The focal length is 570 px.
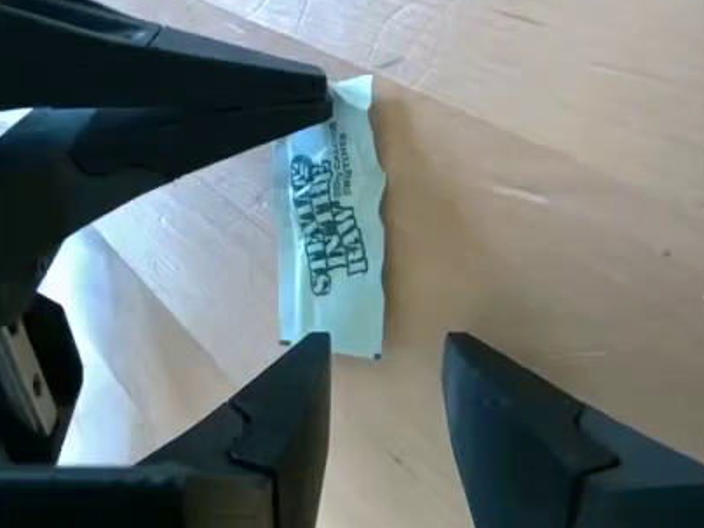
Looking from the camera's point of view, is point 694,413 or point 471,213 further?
point 471,213

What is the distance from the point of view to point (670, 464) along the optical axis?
0.206ft

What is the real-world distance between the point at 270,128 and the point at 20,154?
0.155ft

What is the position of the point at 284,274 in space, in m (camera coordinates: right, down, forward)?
(-0.016, 0.003, 0.134)

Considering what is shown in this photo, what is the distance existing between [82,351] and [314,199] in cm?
16.5

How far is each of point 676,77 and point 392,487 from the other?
90 millimetres

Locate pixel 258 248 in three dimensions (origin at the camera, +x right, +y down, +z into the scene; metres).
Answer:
(-0.024, -0.004, 0.144)

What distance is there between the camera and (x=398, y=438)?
0.115 meters

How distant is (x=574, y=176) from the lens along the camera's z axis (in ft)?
0.278

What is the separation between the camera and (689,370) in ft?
0.252

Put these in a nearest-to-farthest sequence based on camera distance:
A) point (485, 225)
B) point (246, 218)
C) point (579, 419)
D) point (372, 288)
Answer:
point (579, 419)
point (485, 225)
point (372, 288)
point (246, 218)

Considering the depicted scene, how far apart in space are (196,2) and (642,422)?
14.6 cm

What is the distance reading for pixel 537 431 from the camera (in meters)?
0.072

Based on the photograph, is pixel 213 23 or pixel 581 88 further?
pixel 213 23

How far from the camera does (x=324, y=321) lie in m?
0.125

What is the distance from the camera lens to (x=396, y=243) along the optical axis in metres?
0.111

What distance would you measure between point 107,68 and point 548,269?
0.083 metres

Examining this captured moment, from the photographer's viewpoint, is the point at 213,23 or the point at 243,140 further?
the point at 213,23

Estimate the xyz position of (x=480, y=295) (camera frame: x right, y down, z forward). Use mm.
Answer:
(22, 5, 97)

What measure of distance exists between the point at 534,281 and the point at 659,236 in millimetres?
19

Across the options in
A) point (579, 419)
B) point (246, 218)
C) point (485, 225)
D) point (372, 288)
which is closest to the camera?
point (579, 419)

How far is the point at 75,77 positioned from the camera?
0.097m

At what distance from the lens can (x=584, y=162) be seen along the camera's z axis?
0.274 ft
